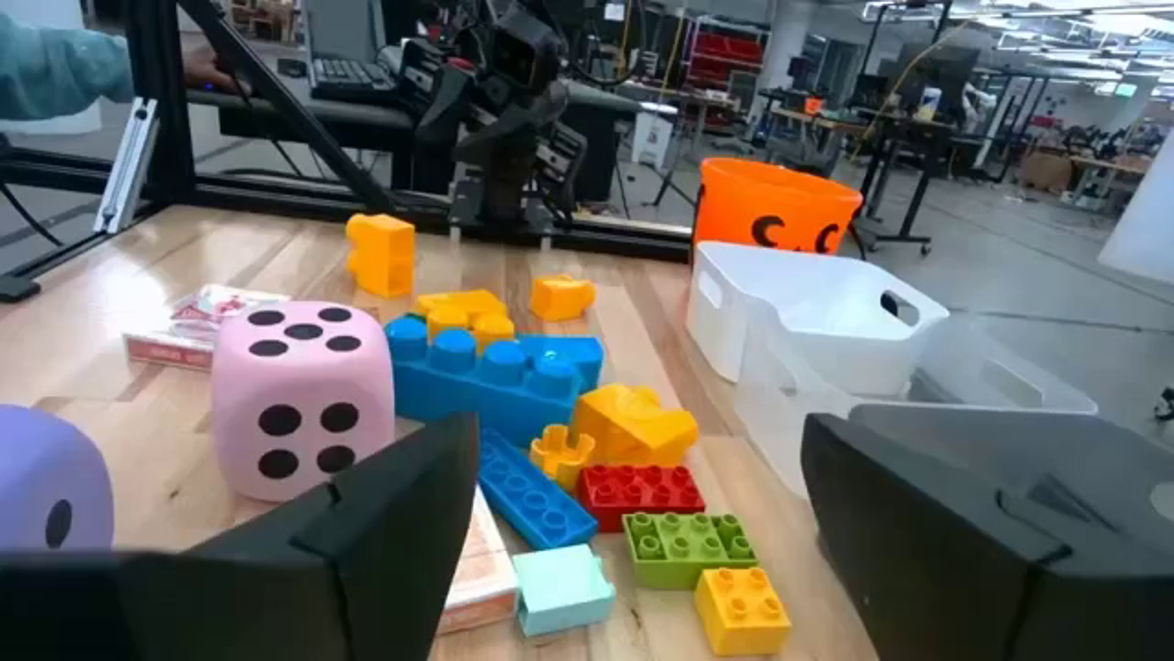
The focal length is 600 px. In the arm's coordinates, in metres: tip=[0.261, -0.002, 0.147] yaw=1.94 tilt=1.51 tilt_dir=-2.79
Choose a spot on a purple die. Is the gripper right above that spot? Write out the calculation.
Purple die: at (55, 478)
Where the gripper would land: below the picture
Offset right in the picture ≈ -0.178 m
Offset up in the picture ≈ 0.072 m
Picture right, in the arm's axes = (cos(yaw), sin(yaw)) = (cos(1.94), sin(1.94)) = (-0.361, 0.933)
Picture up, in the arm's axes = (-sin(yaw), cos(yaw)) = (-0.933, -0.361)
Move = offset right × picture right + offset up × picture up = -0.178 × (-0.361, 0.933) + 0.072 × (-0.933, -0.361) = (-0.003, -0.192) m
Target = tip + move = (0.261, -0.002) + (-0.003, -0.192) = (0.258, -0.194) m
Distance to move = √((-0.003)² + (-0.192)²) = 0.192 m
Lined up (within 0.02 m)? 0.192 ≥ 0.02, so no
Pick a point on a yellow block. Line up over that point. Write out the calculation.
Yellow block: at (736, 599)
Where the gripper would land: below the picture
Offset right in the picture ≈ 0.081 m
Offset up in the picture ≈ 0.101 m
Picture right, in the arm's axes = (cos(yaw), sin(yaw)) = (cos(1.94), sin(1.94)) = (-0.361, 0.933)
Picture up, in the arm's axes = (-sin(yaw), cos(yaw)) = (-0.933, -0.361)
Move = offset right × picture right + offset up × picture up = 0.081 × (-0.361, 0.933) + 0.101 × (-0.933, -0.361) = (-0.123, 0.039) m
Target = tip + move = (0.261, -0.002) + (-0.123, 0.039) = (0.138, 0.037) m
Distance to move = √((-0.123)² + 0.039²) = 0.129 m
Lined up already (within 0.02 m)? 0.129 ≥ 0.02, so no
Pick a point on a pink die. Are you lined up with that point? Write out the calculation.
Pink die: at (303, 401)
Where the gripper would land: below the picture
Offset right in the picture ≈ -0.126 m
Offset up in the picture ≈ 0.145 m
Picture right, in the arm's axes = (cos(yaw), sin(yaw)) = (cos(1.94), sin(1.94)) = (-0.361, 0.933)
Picture up, in the arm's axes = (-sin(yaw), cos(yaw)) = (-0.933, -0.361)
Move = offset right × picture right + offset up × picture up = -0.126 × (-0.361, 0.933) + 0.145 × (-0.933, -0.361) = (-0.090, -0.170) m
Target = tip + move = (0.261, -0.002) + (-0.090, -0.170) = (0.171, -0.172) m
Distance to move = √((-0.090)² + (-0.170)²) = 0.192 m
Lined up (within 0.02 m)? 0.192 ≥ 0.02, so no
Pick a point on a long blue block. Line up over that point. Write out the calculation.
Long blue block: at (553, 522)
Where the gripper would land: below the picture
Offset right in the picture ≈ -0.003 m
Offset up in the picture ≈ 0.146 m
Picture right, in the arm's axes = (cos(yaw), sin(yaw)) = (cos(1.94), sin(1.94)) = (-0.361, 0.933)
Picture up, in the arm's axes = (-sin(yaw), cos(yaw)) = (-0.933, -0.361)
Move = offset right × picture right + offset up × picture up = -0.003 × (-0.361, 0.933) + 0.146 × (-0.933, -0.361) = (-0.135, -0.056) m
Target = tip + move = (0.261, -0.002) + (-0.135, -0.056) = (0.126, -0.058) m
Distance to move = √((-0.135)² + (-0.056)²) = 0.146 m
Lined up already (within 0.02 m)? 0.146 ≥ 0.02, so no
